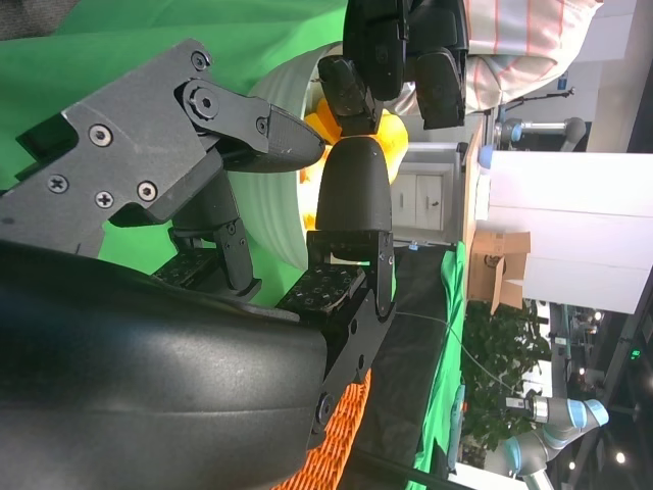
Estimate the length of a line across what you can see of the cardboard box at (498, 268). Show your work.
Real span ≈ 44.6 cm
Opposite edges: (496, 308), (501, 234)
Span in pixels = sqrt((501 - 496)^2 + (308 - 234)^2) = 74 px
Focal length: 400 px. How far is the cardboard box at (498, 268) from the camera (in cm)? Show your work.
Distance = focal length * real span / span in pixels = 400 * 44.6 / 74 = 241.1 cm
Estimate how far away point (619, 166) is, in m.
2.04
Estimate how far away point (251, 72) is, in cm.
34.2
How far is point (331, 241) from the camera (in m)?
0.19
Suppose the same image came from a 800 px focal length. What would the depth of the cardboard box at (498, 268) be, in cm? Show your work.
Distance = focal length * real span / span in pixels = 800 * 44.6 / 74 = 482.2 cm
